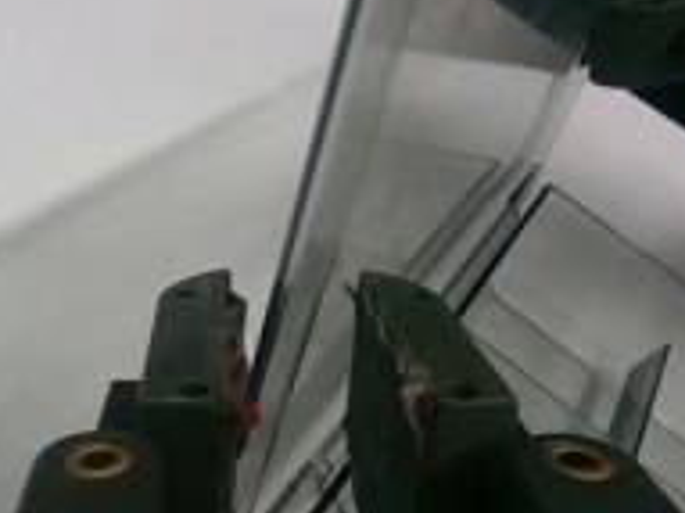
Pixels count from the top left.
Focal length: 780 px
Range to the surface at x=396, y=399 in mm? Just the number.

85

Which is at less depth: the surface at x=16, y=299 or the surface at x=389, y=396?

surface at x=389, y=396

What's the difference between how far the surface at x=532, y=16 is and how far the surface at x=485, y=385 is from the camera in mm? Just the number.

90

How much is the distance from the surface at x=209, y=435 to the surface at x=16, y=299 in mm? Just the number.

134

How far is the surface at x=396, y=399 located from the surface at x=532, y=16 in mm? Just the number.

111

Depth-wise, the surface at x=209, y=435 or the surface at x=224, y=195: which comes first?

surface at x=209, y=435

